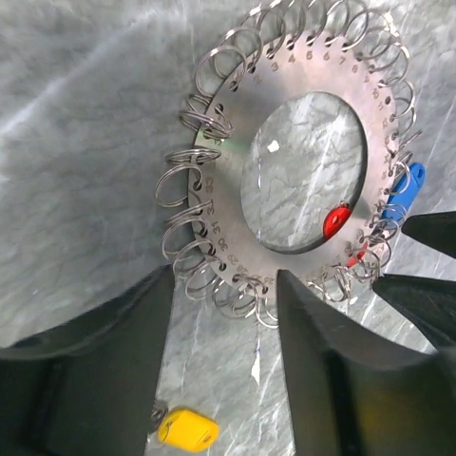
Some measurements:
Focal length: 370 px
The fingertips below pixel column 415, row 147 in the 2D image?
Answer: Yes.
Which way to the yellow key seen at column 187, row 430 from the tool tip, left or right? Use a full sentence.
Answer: To reach the yellow key seen at column 187, row 430, the hand has to go left.
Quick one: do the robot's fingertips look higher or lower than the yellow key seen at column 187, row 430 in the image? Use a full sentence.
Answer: The robot's fingertips are higher in the image.
